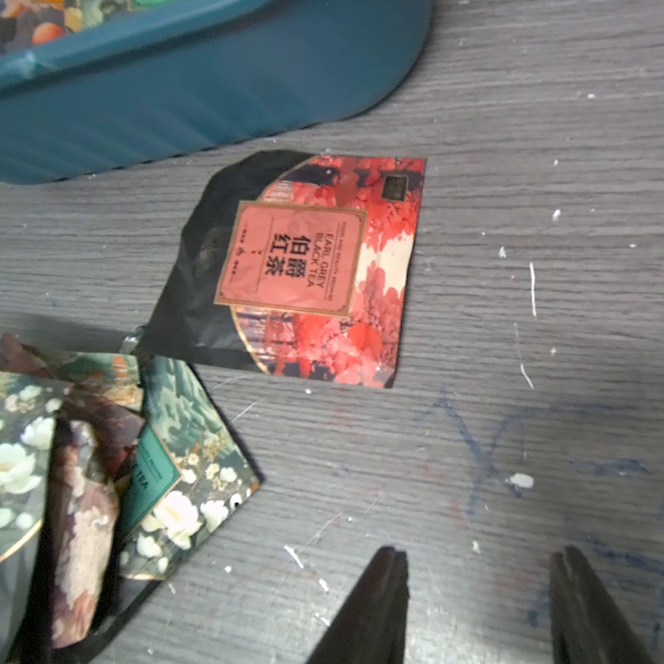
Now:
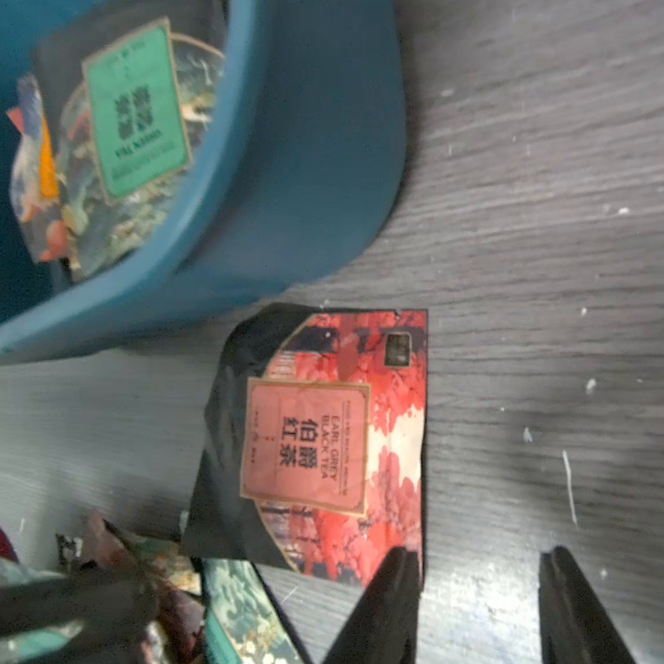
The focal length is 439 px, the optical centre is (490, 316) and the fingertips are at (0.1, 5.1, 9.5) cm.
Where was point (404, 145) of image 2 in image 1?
[425, 31]
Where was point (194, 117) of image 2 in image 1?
out of view
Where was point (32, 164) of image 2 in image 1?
out of view
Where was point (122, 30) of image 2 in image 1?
out of view
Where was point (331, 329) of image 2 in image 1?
[332, 167]
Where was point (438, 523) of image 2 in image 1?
[414, 327]
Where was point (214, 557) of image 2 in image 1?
[166, 370]
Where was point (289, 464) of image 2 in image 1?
[275, 273]
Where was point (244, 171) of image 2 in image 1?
out of view
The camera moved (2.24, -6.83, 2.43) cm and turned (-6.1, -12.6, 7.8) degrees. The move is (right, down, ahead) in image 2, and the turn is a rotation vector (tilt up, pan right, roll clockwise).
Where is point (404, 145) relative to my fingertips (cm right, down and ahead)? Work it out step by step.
Same point in image 1: (425, 31)
Lens distortion: small
Corrected for the turn = (425, 31) rotated by (6.1, 12.6, -7.8) degrees = (477, -28)
Disparity in y = -28 - 145 = -173 px
Pixels from centre = -28 - 316 = -344 px
Depth = (focal length * move down - pixels from centre * move ahead) / disparity = (439 * (-6.83) - (-344) * 2.43) / (-173) = (-2998.37 - (-835.92)) / (-173) = -2162.45 / (-173) = 12.5 cm
Right of the camera ~ -2.5 cm
Down from the camera ~ -4.5 cm
From the fingertips = (right, down, depth) - fingertips = (-2.5, -4.5, 12.5) - (0.1, 5.1, 9.5) = (-2.6, -9.6, 3.0) cm
Between the fingers? no
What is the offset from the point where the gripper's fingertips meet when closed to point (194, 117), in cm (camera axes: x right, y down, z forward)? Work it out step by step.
Same point in image 1: out of view, so can't triangulate
Depth ~ 13.4 cm
Right of the camera ~ -9.0 cm
Down from the camera ~ -5.7 cm
From the fingertips = (right, down, depth) - fingertips = (-9.0, -5.7, 13.4) - (0.1, 5.1, 9.5) = (-9.1, -10.8, 3.9) cm
Between the fingers? no
